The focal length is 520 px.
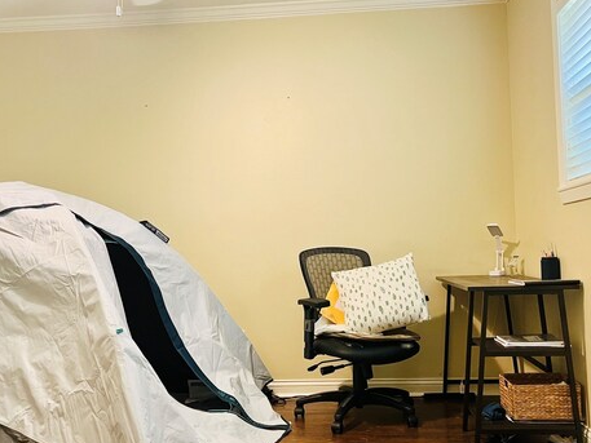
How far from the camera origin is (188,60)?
3467mm

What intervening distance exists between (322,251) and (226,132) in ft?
3.42

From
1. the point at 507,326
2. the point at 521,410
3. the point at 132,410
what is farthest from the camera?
the point at 507,326

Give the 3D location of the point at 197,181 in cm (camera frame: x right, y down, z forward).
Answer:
(-65, -26, 343)

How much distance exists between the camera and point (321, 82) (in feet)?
11.1

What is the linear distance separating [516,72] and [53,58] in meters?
3.02

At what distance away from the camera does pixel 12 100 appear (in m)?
3.58

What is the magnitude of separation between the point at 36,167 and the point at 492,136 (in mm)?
3012

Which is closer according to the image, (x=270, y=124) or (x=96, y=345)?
(x=96, y=345)

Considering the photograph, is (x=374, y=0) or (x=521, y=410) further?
(x=374, y=0)

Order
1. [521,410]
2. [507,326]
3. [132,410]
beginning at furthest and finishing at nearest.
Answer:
[507,326] → [521,410] → [132,410]

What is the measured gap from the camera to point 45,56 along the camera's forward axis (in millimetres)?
3567

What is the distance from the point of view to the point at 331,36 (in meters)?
3.37

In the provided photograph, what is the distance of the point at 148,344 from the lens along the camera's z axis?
2780 mm

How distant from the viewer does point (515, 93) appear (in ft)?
10.3

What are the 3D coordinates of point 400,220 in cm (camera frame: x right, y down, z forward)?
(67, -1, 327)

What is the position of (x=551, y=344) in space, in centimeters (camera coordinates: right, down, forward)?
(112, 54, 224)

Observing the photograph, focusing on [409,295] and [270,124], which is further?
[270,124]

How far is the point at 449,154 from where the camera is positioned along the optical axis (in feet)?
10.7

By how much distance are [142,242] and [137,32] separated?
1.69 m

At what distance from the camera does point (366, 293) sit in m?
2.66

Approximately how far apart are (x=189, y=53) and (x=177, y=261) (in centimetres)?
150

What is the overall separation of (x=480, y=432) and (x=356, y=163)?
173cm
